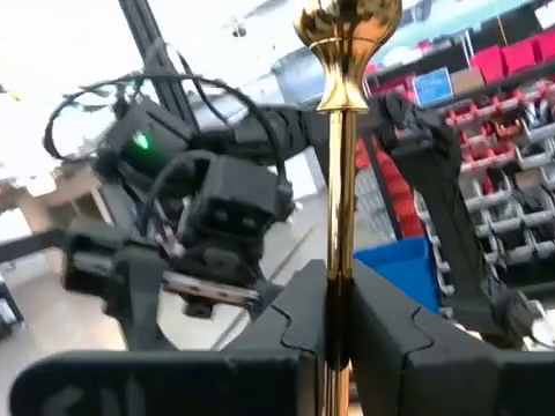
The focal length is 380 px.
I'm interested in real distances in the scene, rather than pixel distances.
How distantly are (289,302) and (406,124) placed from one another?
0.443 m

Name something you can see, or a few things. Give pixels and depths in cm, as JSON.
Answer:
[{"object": "cup", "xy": [346, 21], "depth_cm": 7.8}]

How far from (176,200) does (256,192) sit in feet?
0.293

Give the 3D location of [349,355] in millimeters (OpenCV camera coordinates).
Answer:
(18, 36, 89)

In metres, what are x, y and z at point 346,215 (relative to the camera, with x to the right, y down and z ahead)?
(0.016, 0.002, 0.084)

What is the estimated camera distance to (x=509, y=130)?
6.217 feet

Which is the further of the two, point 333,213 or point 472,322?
point 472,322

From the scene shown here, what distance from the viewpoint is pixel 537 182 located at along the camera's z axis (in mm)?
1935

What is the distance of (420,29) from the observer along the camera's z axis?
435.9 cm

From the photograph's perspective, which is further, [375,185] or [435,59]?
[435,59]

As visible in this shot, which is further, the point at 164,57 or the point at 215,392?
the point at 164,57

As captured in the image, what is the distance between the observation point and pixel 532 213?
1.938m

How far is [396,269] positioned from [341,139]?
2.340 meters

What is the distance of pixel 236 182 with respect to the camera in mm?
242

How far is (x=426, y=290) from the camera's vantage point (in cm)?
217.6

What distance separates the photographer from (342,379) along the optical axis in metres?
0.084

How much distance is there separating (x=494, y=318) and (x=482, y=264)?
80 millimetres

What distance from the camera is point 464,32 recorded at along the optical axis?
4178 mm
